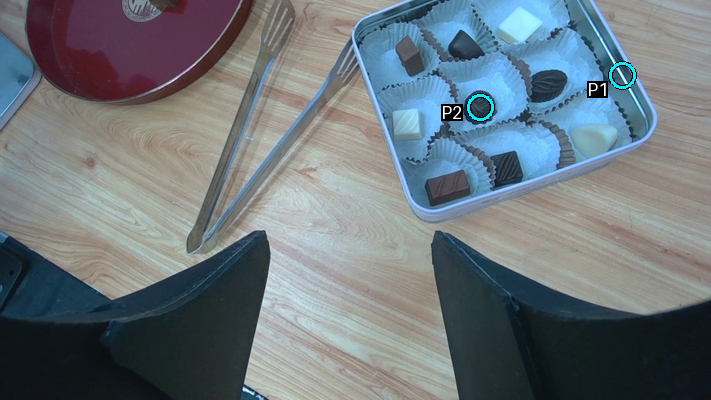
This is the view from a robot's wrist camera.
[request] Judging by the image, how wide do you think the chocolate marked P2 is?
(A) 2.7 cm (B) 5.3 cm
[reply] A
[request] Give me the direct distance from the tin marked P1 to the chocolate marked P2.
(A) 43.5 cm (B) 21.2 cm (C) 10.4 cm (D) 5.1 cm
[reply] C
